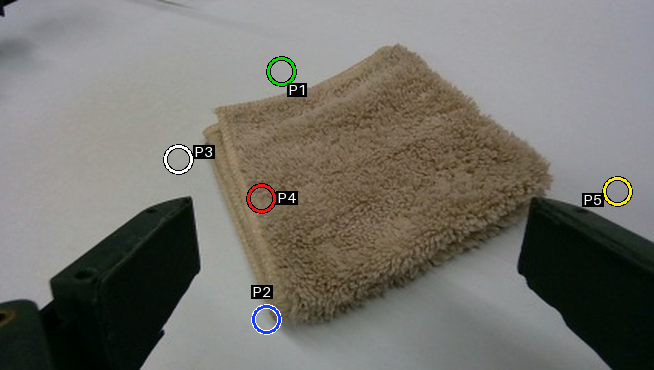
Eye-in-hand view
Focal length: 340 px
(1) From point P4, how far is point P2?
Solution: 5.3 cm.
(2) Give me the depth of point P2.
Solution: 13.5 cm.
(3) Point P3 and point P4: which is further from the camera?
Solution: Point P3.
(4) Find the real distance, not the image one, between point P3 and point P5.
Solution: 22.6 cm.
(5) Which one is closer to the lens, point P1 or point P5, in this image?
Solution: Point P5.
